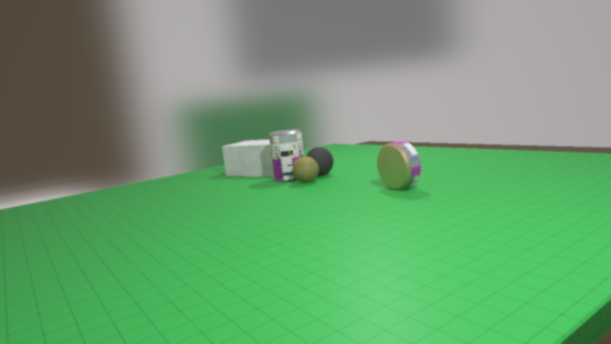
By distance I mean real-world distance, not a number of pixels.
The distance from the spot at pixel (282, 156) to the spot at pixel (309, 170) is 0.086 m.
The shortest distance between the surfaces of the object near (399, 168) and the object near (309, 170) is 0.152 m.
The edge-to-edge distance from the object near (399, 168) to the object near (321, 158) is 0.173 m.
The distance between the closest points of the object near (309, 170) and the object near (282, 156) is 0.011 m.
